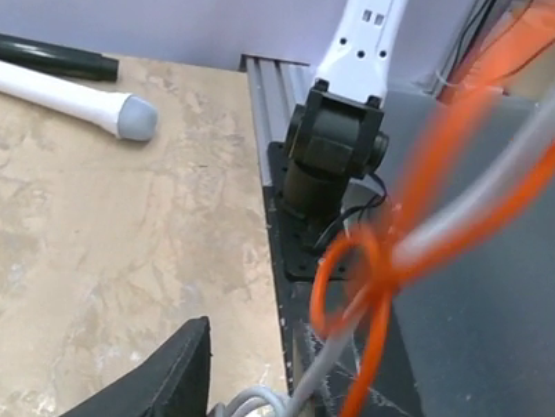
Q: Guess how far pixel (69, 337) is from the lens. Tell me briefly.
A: Its depth is about 16.6in.
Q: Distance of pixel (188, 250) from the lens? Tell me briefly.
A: 20.2in.
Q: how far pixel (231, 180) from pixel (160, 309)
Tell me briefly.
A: That's roughly 7.4in.
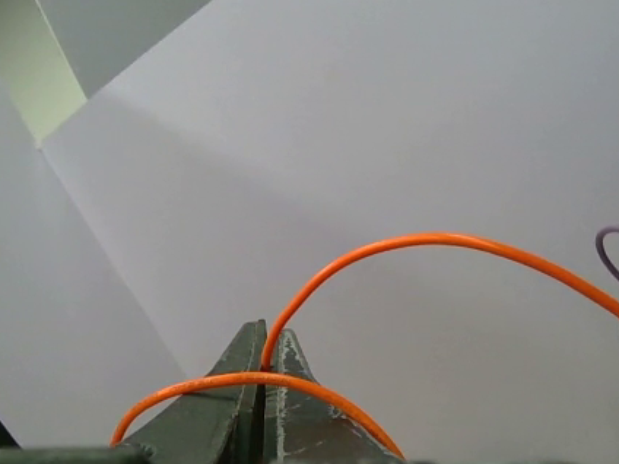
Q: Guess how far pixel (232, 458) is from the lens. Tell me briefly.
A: Its depth is about 2.8in.
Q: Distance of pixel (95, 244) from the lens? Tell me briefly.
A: 39.8in.
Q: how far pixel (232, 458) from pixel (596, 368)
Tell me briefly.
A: That's roughly 34.6in.
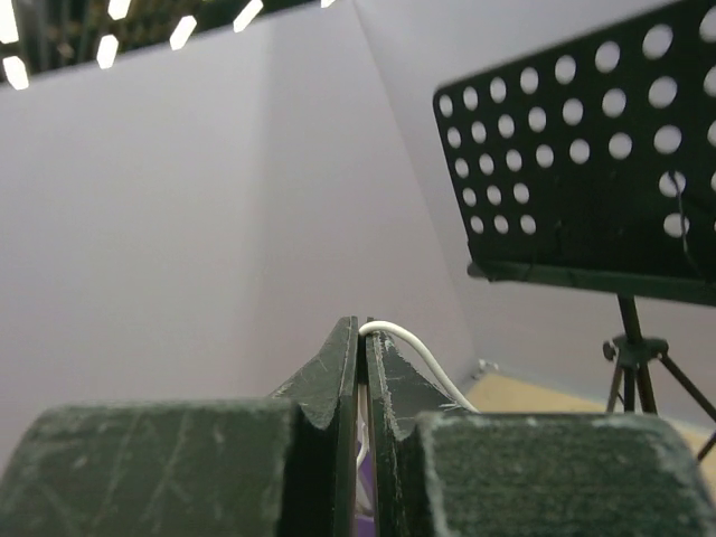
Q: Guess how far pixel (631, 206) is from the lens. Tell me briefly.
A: Its depth is about 17.9in.
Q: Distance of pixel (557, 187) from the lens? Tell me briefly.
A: 20.2in.
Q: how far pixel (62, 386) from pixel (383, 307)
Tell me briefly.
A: That's roughly 24.0in.
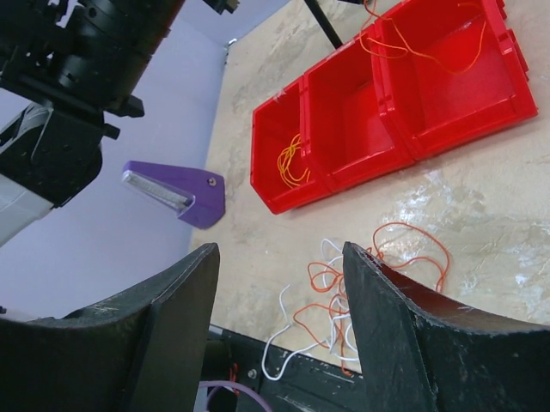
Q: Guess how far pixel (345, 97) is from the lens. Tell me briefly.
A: Its depth is about 20.8in.
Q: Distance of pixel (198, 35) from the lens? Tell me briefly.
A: 36.7in.
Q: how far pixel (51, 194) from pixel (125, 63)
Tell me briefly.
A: That's roughly 4.6in.
